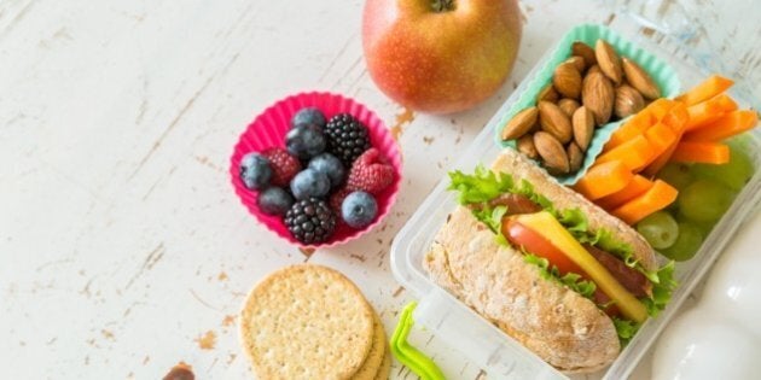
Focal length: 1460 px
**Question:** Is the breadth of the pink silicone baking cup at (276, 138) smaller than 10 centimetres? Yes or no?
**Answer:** yes

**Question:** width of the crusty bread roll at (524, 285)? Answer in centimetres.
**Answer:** 6.6 centimetres

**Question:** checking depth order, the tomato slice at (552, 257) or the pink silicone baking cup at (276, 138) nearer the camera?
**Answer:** the tomato slice

